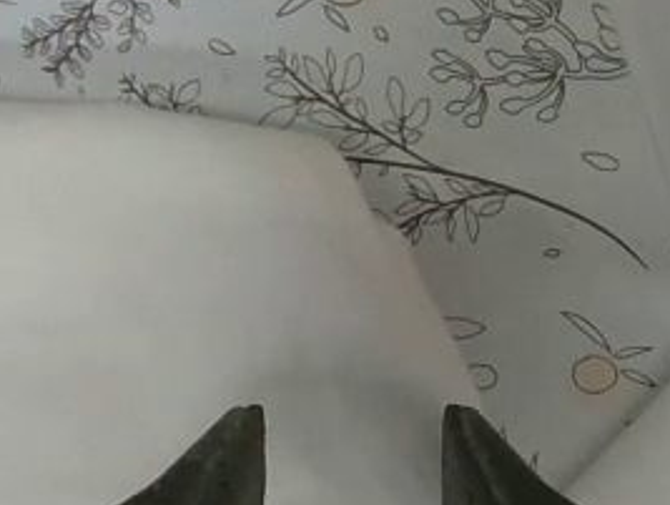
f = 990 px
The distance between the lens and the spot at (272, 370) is 18.7cm.
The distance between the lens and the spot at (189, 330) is 18.8cm.
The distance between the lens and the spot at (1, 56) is 21.0cm.
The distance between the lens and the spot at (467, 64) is 18.7cm.
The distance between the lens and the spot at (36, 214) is 19.0cm.
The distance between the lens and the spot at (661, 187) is 18.2cm.
